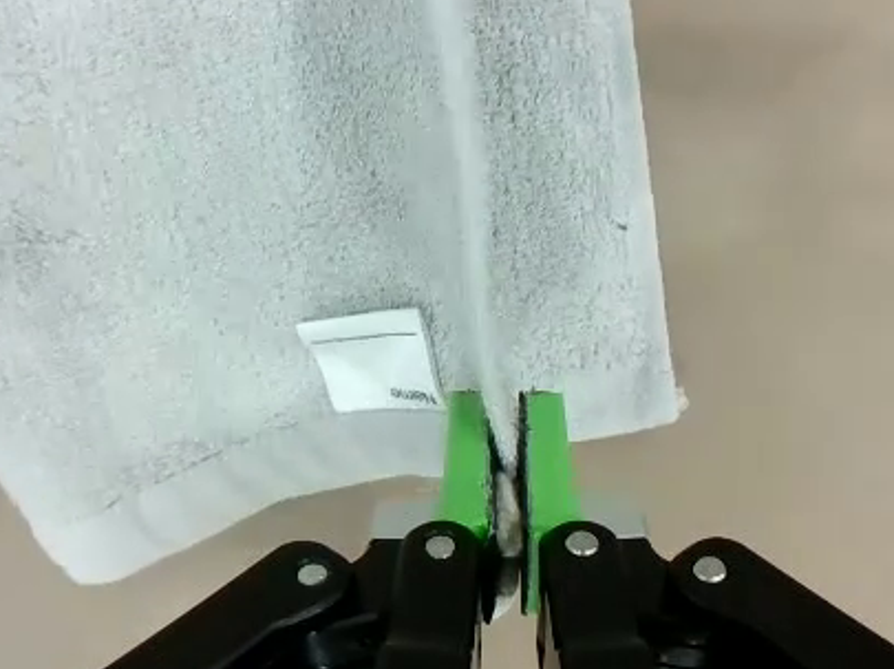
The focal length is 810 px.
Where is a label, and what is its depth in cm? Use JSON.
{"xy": [369, 358], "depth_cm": 18.5}
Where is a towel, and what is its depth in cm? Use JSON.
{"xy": [190, 98], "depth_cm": 16.2}
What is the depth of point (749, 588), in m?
0.092
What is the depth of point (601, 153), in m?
0.181
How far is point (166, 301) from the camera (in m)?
0.175
